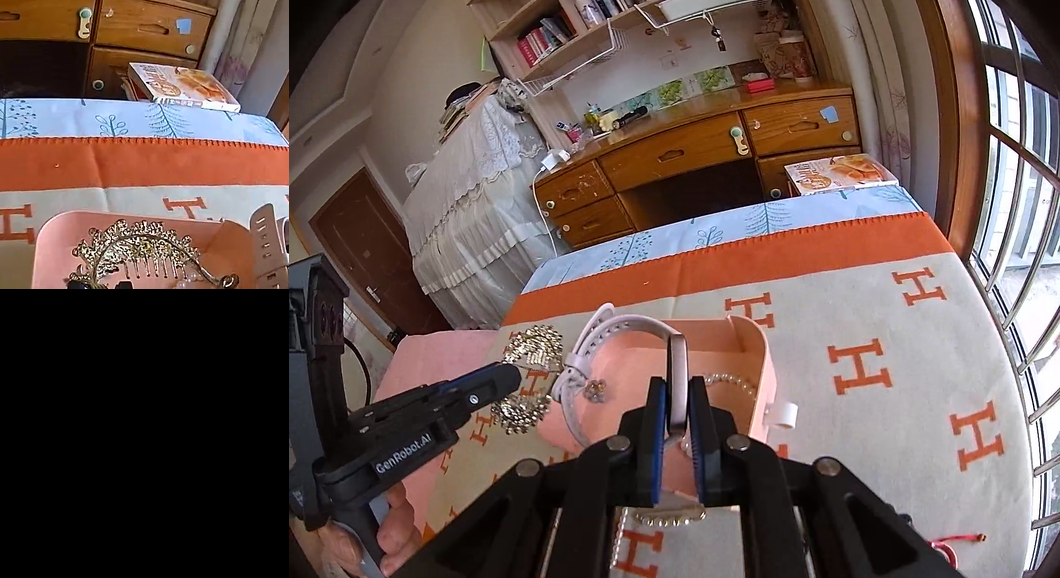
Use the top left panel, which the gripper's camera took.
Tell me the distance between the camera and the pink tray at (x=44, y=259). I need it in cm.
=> About 20.5 cm
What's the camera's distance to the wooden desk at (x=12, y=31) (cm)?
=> About 79.3 cm
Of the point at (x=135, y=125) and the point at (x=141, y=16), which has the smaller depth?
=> The point at (x=135, y=125)
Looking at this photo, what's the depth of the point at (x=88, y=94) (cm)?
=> About 98.0 cm
